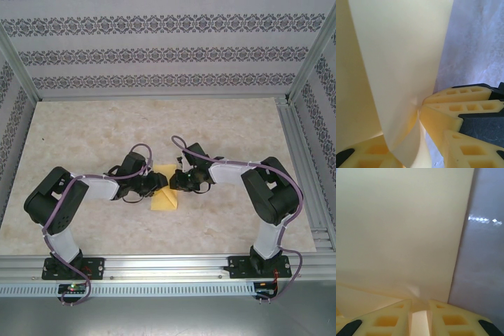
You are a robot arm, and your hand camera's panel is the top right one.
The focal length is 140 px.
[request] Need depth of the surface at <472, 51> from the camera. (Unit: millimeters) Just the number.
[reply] 184
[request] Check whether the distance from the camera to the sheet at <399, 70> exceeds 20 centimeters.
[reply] No.
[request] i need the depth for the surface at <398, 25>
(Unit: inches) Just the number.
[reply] 3.3
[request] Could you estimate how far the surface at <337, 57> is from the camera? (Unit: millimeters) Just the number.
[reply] 66
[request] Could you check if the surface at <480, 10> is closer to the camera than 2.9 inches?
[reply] No.
